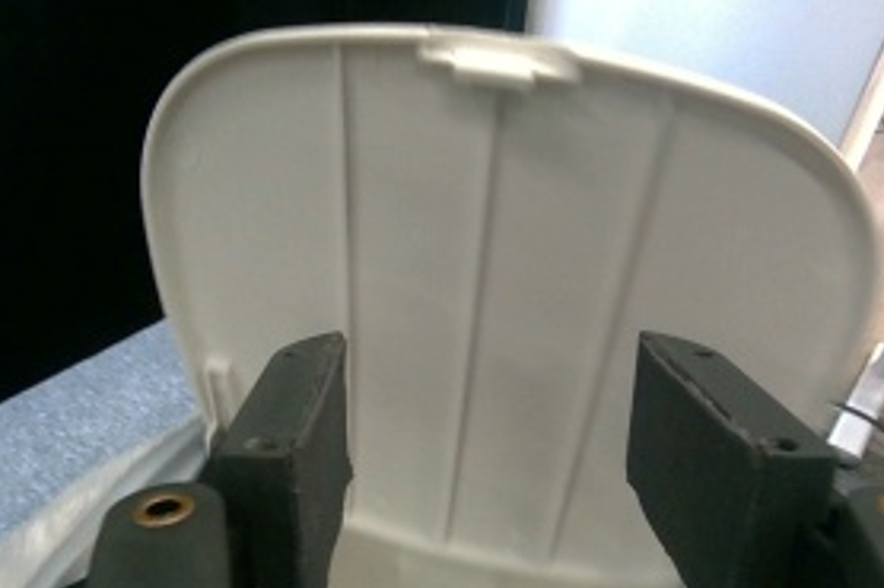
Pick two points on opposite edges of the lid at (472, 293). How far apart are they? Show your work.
True span: about 16.7 cm
Edge pixels: (149, 229), (853, 369)
Apparent span = sqrt((853 - 149)^2 + (369 - 229)^2) = 718 px
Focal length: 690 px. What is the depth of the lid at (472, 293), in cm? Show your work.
Distance = focal length * true span / apparent span = 690 * 16.7 / 718 = 16.0 cm
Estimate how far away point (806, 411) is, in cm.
15.4
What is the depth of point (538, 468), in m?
0.196
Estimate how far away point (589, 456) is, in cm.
18.9
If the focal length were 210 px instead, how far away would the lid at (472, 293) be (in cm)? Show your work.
Distance = focal length * true span / apparent span = 210 * 16.7 / 718 = 4.9 cm
